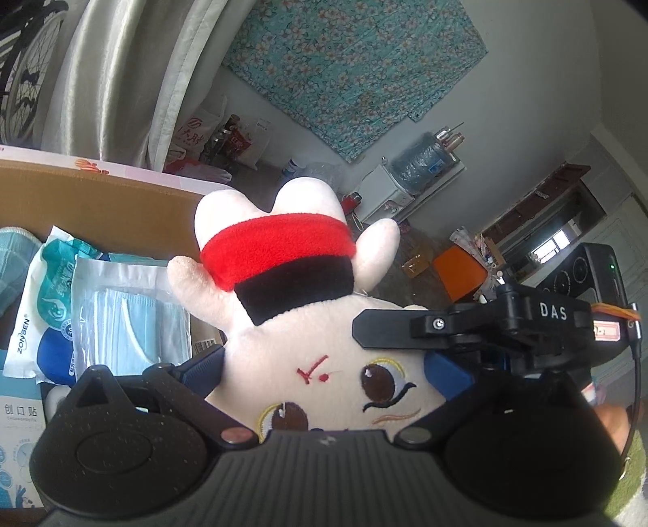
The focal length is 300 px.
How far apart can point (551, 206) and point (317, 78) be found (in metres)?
3.171

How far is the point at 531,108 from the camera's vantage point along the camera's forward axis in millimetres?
1757

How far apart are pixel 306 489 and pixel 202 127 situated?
4.221 ft

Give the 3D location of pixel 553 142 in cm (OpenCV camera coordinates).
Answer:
(231.0, -137.5, 221.4)

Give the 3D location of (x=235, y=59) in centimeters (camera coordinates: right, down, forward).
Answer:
(-38.5, -93.1, 100.8)

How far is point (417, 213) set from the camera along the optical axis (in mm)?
2494

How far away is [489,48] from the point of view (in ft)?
4.131

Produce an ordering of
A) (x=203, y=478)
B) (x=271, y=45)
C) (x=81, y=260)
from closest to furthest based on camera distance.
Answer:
(x=203, y=478)
(x=81, y=260)
(x=271, y=45)

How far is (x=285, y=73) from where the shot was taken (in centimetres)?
116.6

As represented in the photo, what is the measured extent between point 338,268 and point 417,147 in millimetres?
1955

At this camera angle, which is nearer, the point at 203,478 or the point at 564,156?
the point at 203,478

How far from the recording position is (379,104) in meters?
1.502

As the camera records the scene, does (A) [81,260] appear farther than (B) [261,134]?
No

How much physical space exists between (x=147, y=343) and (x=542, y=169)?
3.669 meters

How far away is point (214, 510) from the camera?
0.038 metres

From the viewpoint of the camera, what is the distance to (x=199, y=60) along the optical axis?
0.504m

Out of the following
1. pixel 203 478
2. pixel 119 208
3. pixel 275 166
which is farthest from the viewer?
pixel 275 166

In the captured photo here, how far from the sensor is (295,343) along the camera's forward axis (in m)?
0.122

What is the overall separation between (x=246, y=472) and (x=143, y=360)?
218 mm

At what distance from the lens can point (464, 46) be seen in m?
1.232

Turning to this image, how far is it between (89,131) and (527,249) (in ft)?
14.532

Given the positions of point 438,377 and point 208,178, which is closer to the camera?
point 438,377

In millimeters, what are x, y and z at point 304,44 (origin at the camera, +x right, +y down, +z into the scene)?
(-94, -1036, 1057)
